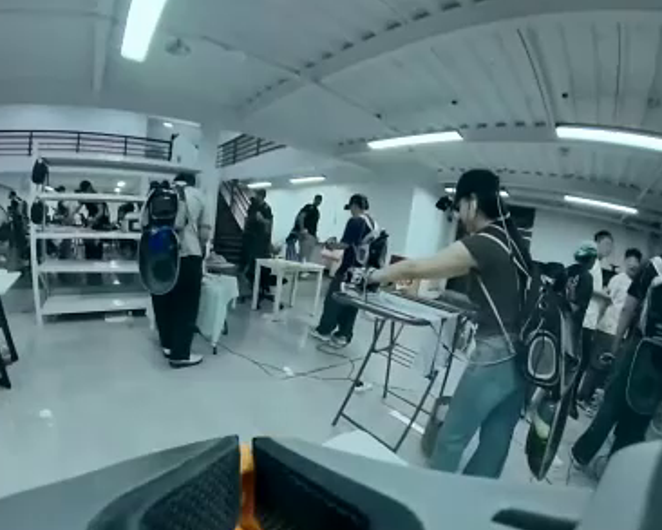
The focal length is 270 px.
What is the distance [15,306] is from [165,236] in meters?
2.708

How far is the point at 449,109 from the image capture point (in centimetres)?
314.6

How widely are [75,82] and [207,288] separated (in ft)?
9.568

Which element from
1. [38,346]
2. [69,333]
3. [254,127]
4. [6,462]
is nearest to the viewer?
[6,462]

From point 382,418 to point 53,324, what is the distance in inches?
129.12

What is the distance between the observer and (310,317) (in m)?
3.857

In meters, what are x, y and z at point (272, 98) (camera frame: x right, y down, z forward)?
(-0.580, -1.993, 3.022)

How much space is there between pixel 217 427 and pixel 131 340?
141.7 cm

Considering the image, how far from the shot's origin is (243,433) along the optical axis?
1.361m

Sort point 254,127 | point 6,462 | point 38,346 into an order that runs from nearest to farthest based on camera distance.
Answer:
point 6,462, point 38,346, point 254,127

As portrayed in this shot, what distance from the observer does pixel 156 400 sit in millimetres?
1381

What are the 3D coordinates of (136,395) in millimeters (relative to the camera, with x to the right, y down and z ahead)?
(-1250, 865, 1357)

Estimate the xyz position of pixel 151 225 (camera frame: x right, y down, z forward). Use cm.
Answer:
(-117.4, -30.8, 156.4)

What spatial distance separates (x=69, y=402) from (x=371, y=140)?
5.044 m

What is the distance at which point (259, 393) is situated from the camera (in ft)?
5.961

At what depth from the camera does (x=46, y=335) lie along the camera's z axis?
5.212ft

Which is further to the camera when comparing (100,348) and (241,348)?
(241,348)

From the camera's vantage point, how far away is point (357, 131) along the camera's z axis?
4161 mm

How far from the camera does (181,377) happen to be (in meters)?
1.727

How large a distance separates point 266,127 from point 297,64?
1.587 metres

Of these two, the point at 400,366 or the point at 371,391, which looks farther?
the point at 400,366

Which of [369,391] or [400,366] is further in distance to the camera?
[400,366]

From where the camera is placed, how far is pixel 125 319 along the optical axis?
2418 millimetres
